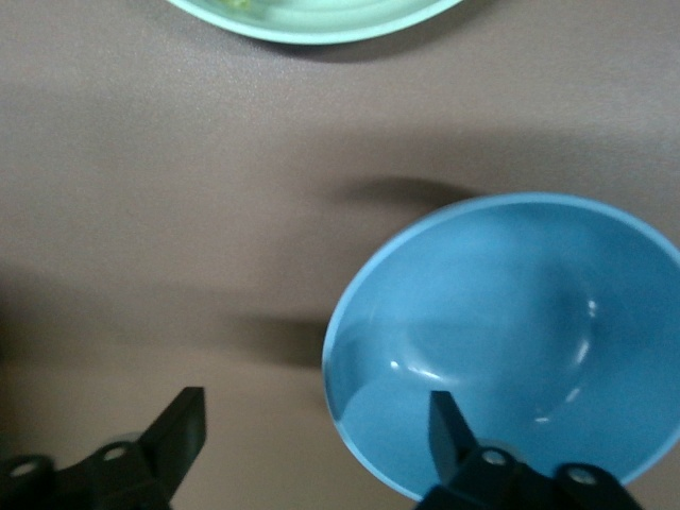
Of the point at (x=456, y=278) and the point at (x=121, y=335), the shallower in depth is the point at (x=456, y=278).
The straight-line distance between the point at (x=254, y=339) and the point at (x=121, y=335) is 73 mm.
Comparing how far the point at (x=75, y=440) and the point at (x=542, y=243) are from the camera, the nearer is the point at (x=542, y=243).
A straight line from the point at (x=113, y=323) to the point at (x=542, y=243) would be 215 mm long.
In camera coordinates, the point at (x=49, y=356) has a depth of 228 mm.
